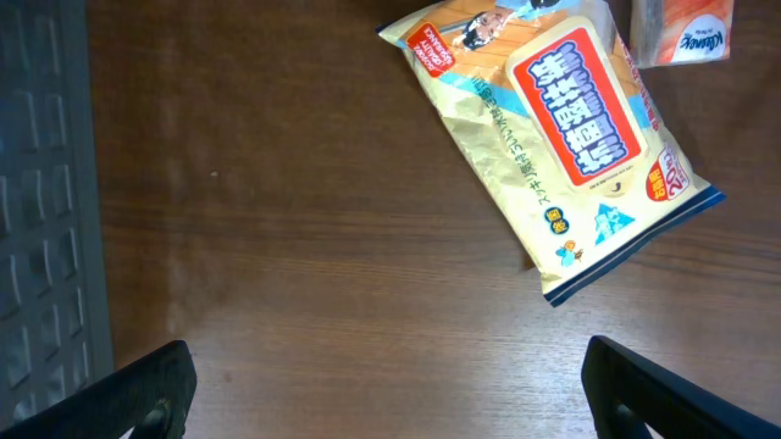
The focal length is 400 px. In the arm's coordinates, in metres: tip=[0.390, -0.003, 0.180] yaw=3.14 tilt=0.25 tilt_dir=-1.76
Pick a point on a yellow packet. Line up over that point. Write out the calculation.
Yellow packet: pixel (521, 65)
Spot straight below the gripper: (378, 212)
Offset right in the picture ≈ 0.084 m
Offset up in the picture ≈ 0.095 m
Picture right, in the arm's axes = (cos(yaw), sin(yaw)) = (cos(3.14), sin(3.14)) = (-1.000, 0.002)
Picture up, in the arm's axes = (-sin(yaw), cos(yaw)) = (-0.002, -1.000)
Move = offset right × picture right + offset up × picture up = 0.084 × (-1.000, 0.002) + 0.095 × (-0.002, -1.000) = (-0.084, -0.095) m
Goal = tip + move = (0.390, -0.003) + (-0.084, -0.095) = (0.306, -0.098) m
Length of the move = √((-0.084)² + (-0.095)²) = 0.127 m
Already lined up (within 0.02 m)? 0.127 ≥ 0.02, so no
